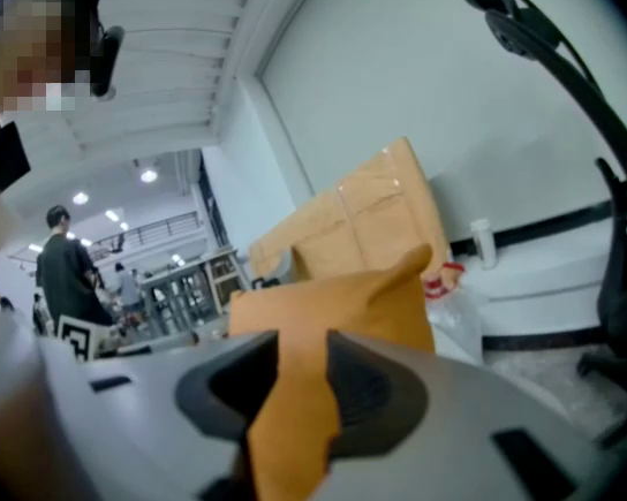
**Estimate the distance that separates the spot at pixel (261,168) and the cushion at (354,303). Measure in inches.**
62.3 in.

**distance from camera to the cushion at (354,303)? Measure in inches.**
6.0 in.

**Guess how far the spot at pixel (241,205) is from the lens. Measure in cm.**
206.0 cm.

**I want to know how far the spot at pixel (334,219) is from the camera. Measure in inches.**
37.0 in.

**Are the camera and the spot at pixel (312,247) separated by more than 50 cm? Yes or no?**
Yes.

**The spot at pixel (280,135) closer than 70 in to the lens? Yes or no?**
Yes.

